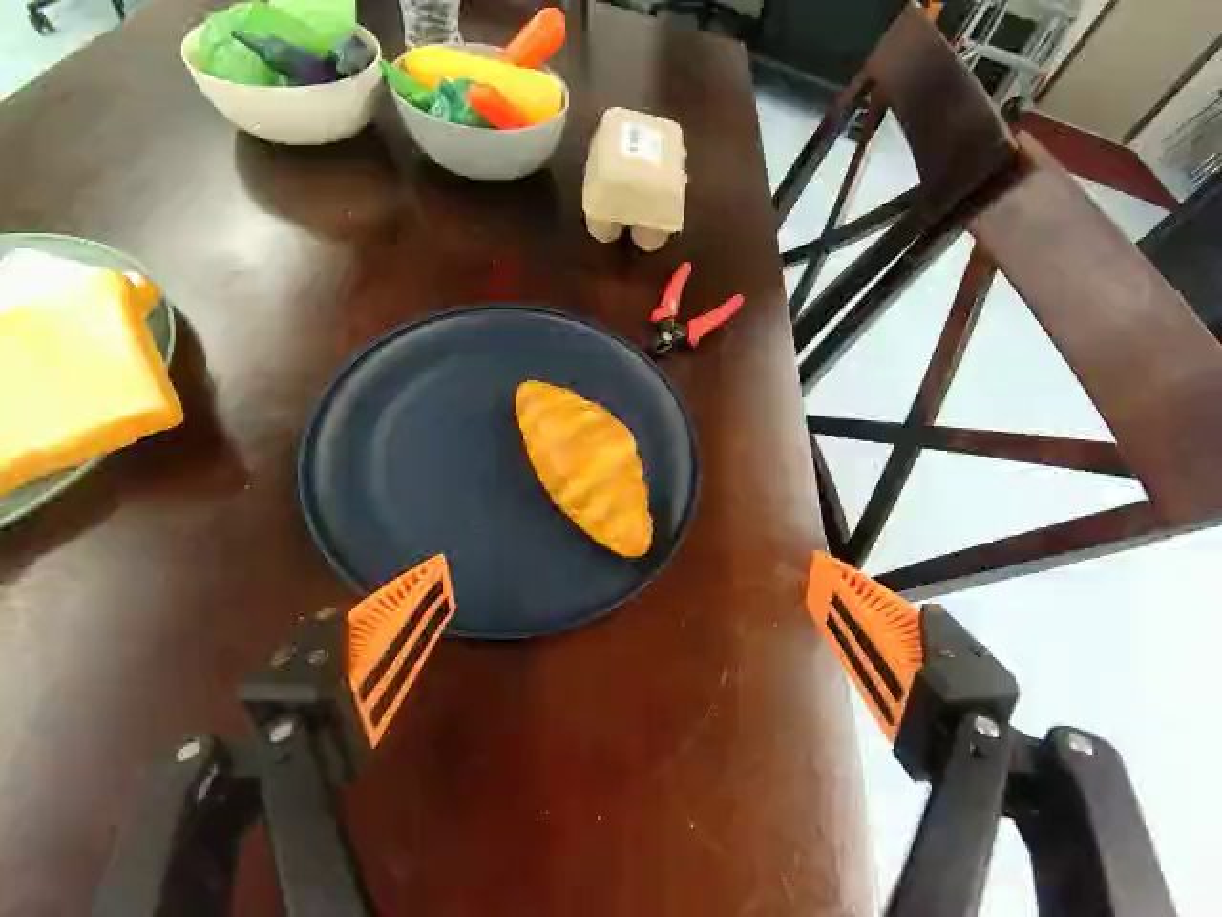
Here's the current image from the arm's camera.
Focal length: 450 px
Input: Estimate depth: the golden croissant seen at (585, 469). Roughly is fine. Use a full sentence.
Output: The golden croissant seen at (585, 469) appears at a camera distance of 28 centimetres.
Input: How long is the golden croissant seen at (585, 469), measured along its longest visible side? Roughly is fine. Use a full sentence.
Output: In the real world, the longest dimension of the golden croissant seen at (585, 469) is about 12 centimetres.
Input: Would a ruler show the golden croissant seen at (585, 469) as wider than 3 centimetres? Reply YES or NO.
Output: YES.
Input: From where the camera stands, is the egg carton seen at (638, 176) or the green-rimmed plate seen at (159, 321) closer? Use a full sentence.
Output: Comparing the egg carton seen at (638, 176) and the green-rimmed plate seen at (159, 321), the smaller distance from the camera belongs to the green-rimmed plate.
